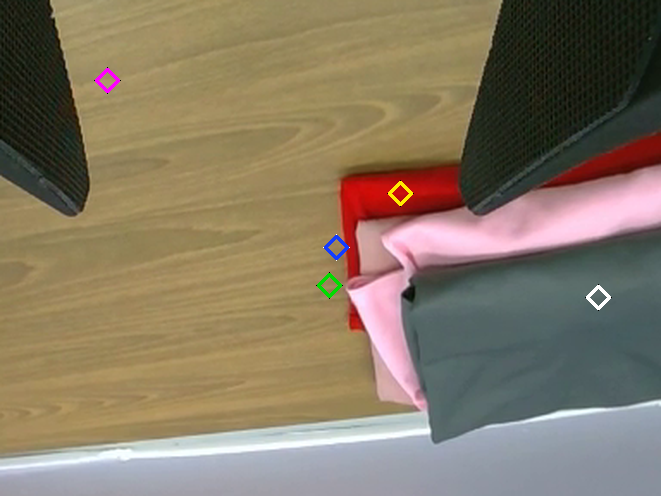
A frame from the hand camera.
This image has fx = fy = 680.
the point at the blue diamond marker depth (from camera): 519 millimetres
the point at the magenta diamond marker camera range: 429 millimetres
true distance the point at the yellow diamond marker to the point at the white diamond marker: 138 millimetres
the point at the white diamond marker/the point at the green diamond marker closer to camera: the point at the white diamond marker
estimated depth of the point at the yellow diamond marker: 462 millimetres
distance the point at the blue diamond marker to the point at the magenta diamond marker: 205 millimetres
